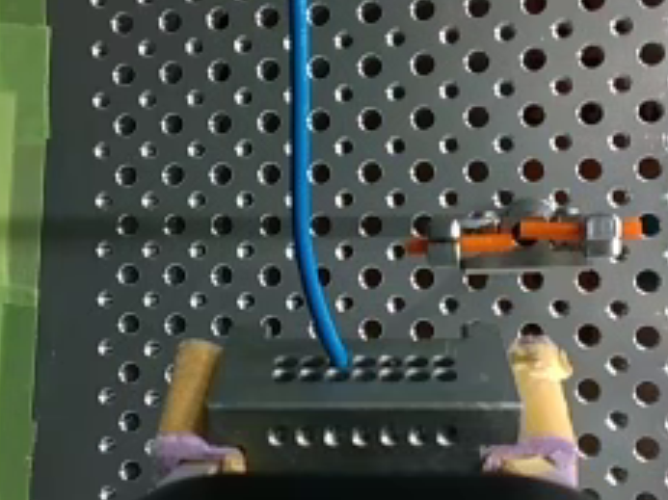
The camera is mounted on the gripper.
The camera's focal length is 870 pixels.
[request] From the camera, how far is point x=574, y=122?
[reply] 31.1 centimeters
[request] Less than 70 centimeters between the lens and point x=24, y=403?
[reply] yep
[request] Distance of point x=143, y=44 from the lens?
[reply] 34.8 centimeters
